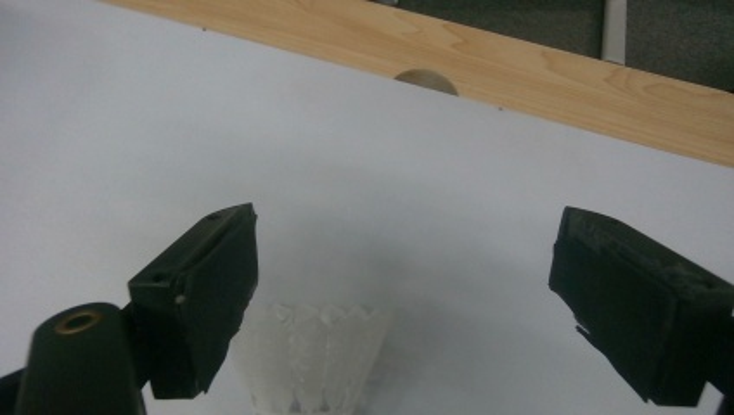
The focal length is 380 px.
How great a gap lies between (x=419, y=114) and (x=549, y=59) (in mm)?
141

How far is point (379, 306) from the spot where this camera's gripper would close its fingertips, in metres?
0.08

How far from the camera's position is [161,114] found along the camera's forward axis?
218mm

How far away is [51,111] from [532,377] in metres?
0.29

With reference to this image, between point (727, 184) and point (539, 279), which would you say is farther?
point (727, 184)

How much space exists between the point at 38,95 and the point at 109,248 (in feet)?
0.36

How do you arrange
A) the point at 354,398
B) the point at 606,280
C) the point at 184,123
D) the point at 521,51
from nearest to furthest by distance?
1. the point at 606,280
2. the point at 354,398
3. the point at 184,123
4. the point at 521,51

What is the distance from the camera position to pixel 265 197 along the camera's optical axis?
20.1 cm

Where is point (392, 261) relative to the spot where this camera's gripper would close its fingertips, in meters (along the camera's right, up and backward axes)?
(0.004, -0.022, -0.080)

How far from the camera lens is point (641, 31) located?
1289mm

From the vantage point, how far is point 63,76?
224mm

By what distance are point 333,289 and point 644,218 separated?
18.2 cm

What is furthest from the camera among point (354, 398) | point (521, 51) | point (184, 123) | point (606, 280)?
point (521, 51)

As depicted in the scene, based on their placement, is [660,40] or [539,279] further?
[660,40]

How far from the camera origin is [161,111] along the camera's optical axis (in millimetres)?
219

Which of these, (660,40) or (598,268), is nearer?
(598,268)

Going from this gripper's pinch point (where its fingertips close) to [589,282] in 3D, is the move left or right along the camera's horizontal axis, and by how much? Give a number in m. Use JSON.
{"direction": "right", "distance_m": 0.039}

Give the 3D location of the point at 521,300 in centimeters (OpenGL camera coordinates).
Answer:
(7.8, -4.7, -18.9)

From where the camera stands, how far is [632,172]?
0.23 m

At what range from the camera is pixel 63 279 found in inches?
6.87

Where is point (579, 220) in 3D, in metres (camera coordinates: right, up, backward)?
(0.048, -0.003, -0.084)

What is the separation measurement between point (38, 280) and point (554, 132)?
289 millimetres

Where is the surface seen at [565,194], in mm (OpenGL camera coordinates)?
(115, 7, -217)

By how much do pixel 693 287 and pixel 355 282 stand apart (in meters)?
0.14

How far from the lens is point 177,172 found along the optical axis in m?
0.20

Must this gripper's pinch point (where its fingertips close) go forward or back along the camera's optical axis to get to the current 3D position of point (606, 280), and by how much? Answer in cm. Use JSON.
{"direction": "back", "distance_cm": 3.7}

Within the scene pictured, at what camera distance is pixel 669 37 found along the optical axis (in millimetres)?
1290
